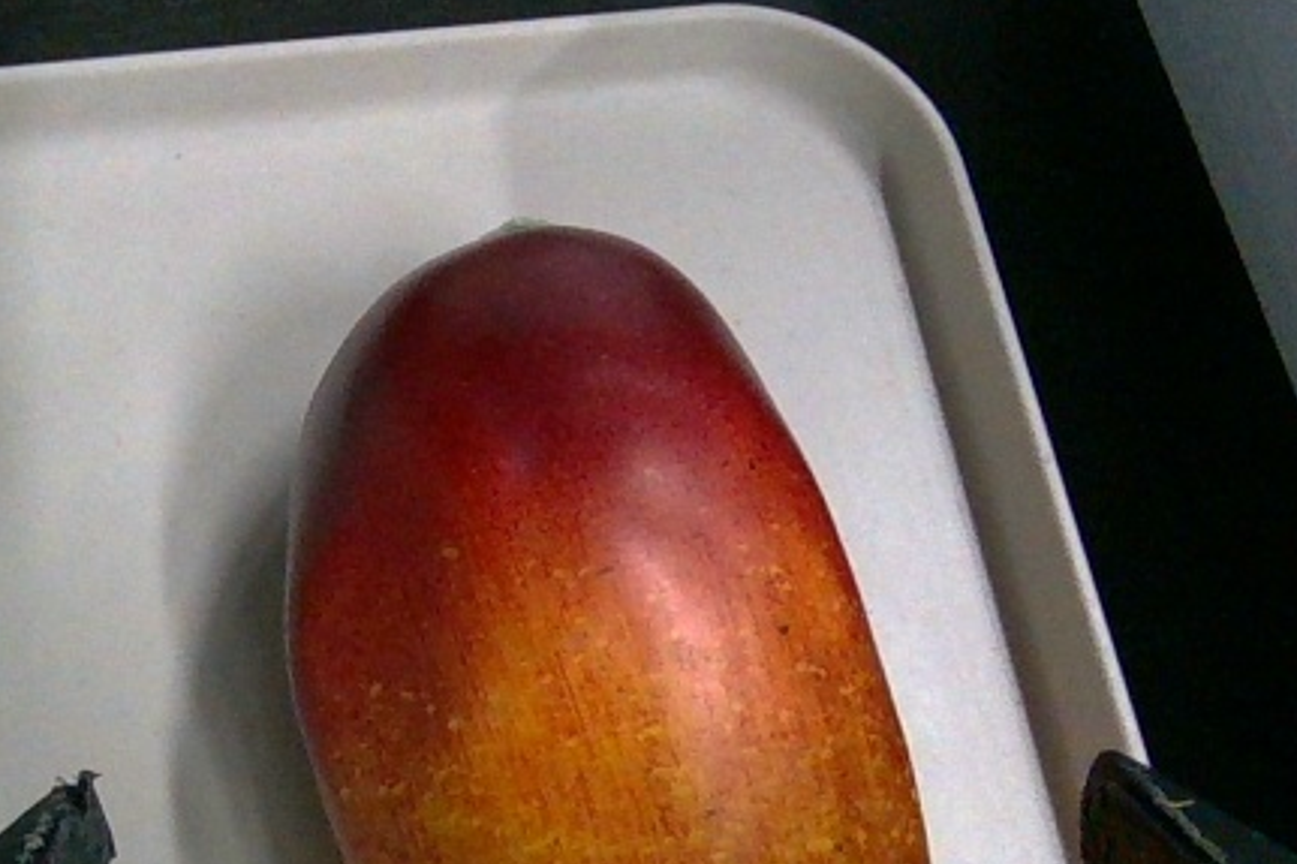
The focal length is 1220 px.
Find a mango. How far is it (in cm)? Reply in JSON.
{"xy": [603, 739], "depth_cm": 10.6}
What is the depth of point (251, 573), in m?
0.171
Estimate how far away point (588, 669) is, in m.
0.108
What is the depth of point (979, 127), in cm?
20.0
